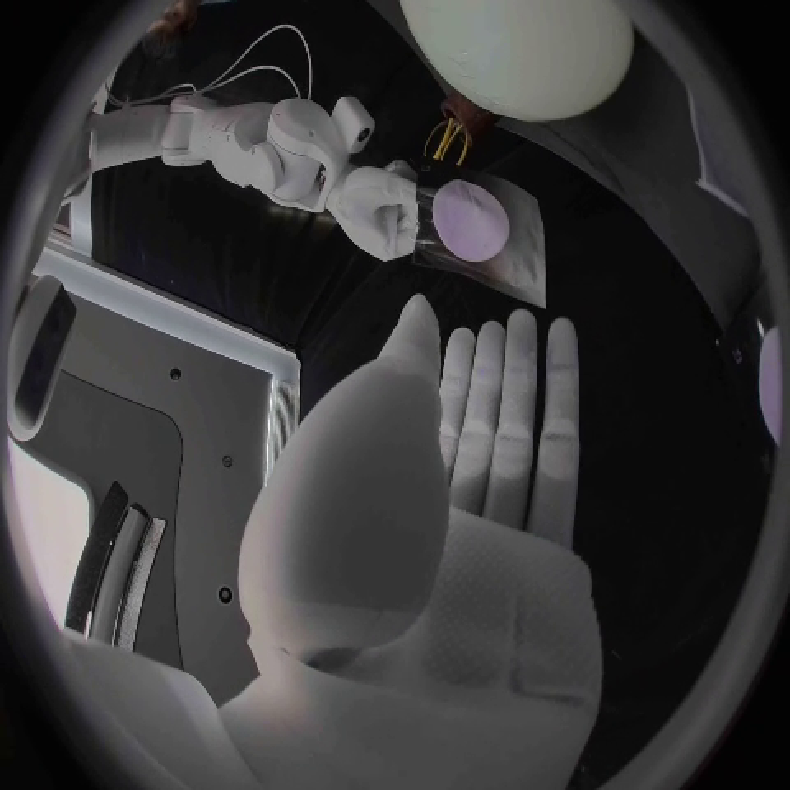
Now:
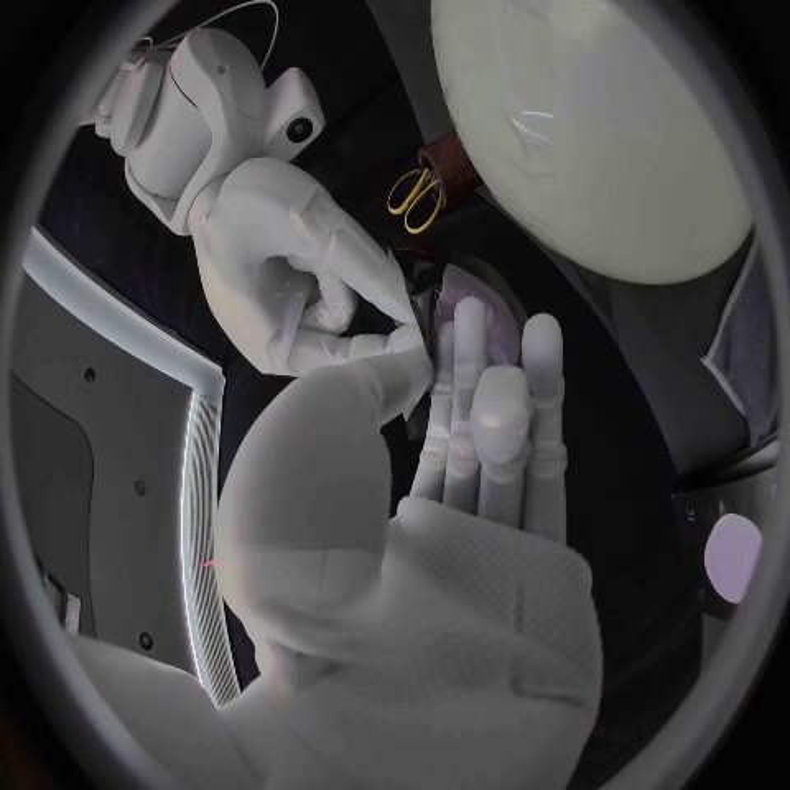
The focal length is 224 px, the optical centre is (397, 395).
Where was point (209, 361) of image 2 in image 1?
[284, 349]
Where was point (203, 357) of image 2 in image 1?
[277, 347]
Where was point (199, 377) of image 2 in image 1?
[277, 364]
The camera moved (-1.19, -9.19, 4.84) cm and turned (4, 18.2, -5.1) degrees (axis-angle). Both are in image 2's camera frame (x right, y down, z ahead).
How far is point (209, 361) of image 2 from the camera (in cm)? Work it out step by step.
In image 1: (284, 349)
Lens distortion: too large to triangulate
Depth by eye ≈ 126.2 cm
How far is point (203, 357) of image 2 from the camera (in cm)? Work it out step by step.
In image 1: (277, 347)
Lens distortion: too large to triangulate
Depth by eye ≈ 121.3 cm
